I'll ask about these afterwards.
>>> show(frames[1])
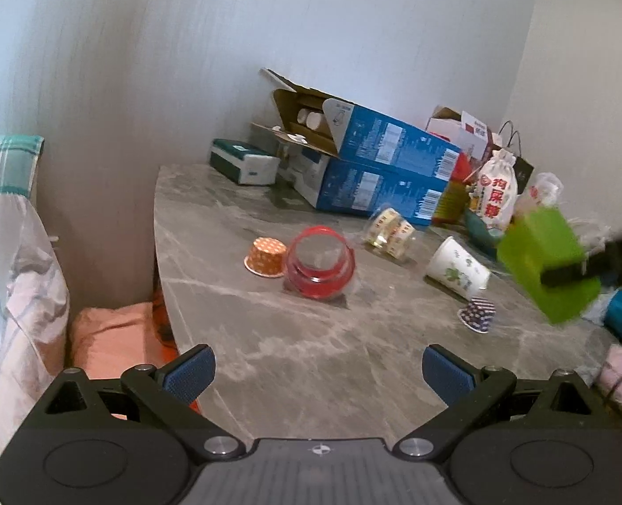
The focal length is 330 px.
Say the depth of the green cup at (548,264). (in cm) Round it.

20

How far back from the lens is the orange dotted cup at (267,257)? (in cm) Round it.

35

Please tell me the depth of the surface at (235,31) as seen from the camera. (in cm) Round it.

57

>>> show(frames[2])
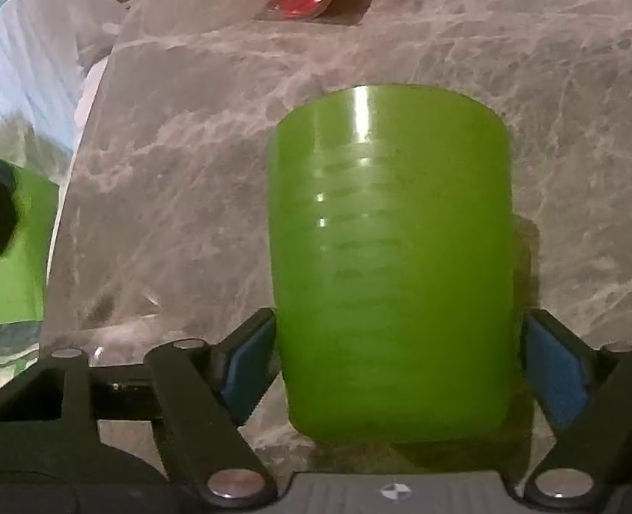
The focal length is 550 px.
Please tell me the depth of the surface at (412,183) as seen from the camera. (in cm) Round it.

11

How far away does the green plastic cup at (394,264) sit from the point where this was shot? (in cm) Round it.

11

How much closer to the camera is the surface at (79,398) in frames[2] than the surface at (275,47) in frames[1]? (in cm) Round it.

54

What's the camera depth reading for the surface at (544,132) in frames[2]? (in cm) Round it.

19

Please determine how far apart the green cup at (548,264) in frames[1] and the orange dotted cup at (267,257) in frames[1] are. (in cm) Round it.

27

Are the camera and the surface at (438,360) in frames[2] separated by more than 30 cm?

no

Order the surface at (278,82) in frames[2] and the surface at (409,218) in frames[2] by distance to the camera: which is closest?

surface at (409,218) in frames[2]

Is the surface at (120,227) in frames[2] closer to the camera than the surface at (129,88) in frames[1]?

yes

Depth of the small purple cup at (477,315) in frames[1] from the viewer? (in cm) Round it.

37

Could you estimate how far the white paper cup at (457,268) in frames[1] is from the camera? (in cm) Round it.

42

